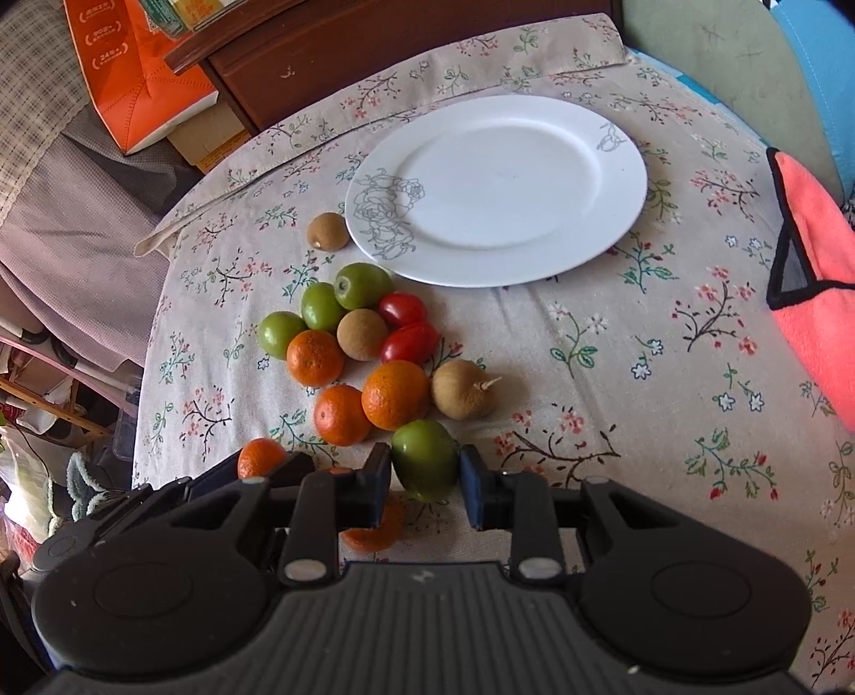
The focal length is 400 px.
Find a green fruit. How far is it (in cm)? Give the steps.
Position in the image: (426, 465)
Edge pixels: (425, 419), (425, 501)
Apparent size = 501 − 419 = 82 px
Physical size ≈ 3.0 cm
Distance = focal length × physical size ÷ apparent size = 400 × 3.0 ÷ 82 = 14.6 cm
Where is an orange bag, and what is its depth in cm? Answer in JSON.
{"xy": [133, 80], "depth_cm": 31.4}
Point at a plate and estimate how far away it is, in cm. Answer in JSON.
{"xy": [614, 213], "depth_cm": 19.8}
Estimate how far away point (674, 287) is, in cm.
18.2
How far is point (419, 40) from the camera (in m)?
0.309
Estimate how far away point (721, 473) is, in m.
0.138
